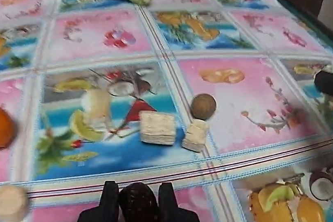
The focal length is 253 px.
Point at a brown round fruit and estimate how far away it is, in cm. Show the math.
Location: (203, 105)
Opposite edges: (190, 104), (216, 109)
Apparent span = √((216 − 190)² + (109 − 104)²) = 26 px
True span ≈ 2.3 cm
Depth = focal length × true span / apparent span = 253 × 2.3 / 26 = 22.4 cm
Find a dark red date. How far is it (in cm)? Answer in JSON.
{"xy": [140, 209], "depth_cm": 10.9}
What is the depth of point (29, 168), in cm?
18.2
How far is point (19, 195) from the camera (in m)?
0.152
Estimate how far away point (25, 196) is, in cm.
15.5
